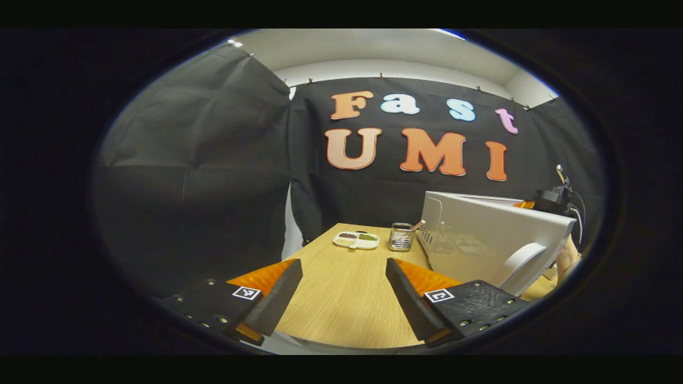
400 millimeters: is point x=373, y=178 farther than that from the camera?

yes

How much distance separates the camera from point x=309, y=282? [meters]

~0.334 meters

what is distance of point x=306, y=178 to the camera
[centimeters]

~112.2 centimeters

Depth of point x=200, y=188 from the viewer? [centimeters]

~54.1 centimeters

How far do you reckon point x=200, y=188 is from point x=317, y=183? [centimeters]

~70.6 centimeters

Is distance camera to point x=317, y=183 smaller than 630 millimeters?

no

